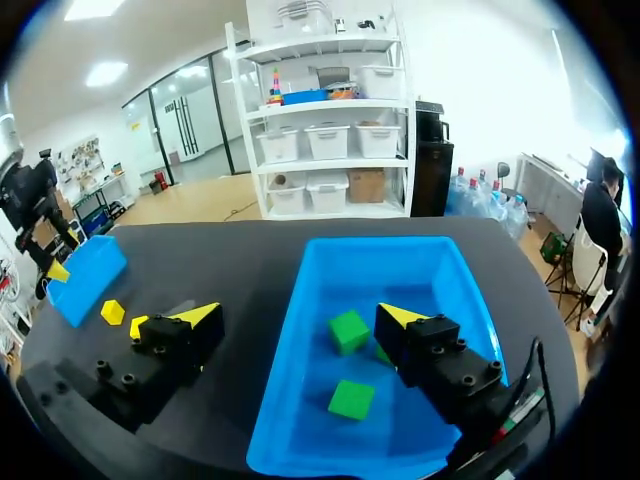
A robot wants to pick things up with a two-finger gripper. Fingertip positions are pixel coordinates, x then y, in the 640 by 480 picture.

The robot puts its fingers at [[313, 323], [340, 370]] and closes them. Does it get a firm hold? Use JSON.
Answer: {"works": false, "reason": "blocked"}

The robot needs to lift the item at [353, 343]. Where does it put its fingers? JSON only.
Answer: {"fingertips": [[339, 312], [367, 357]]}

